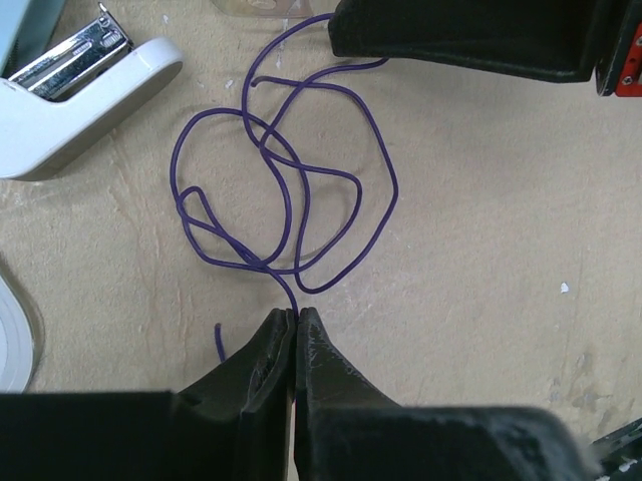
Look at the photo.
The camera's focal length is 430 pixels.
estimated depth of the stapler located at (x=38, y=100): 111 mm.
estimated depth of the table located at (x=510, y=251): 205 mm.
estimated depth of the spot at pixel (x=104, y=363): 150 mm.
estimated depth of the spot at pixel (x=384, y=277): 183 mm.
estimated depth of the spot at pixel (x=304, y=230): 169 mm.
estimated depth of the spot at pixel (x=2, y=332): 134 mm.
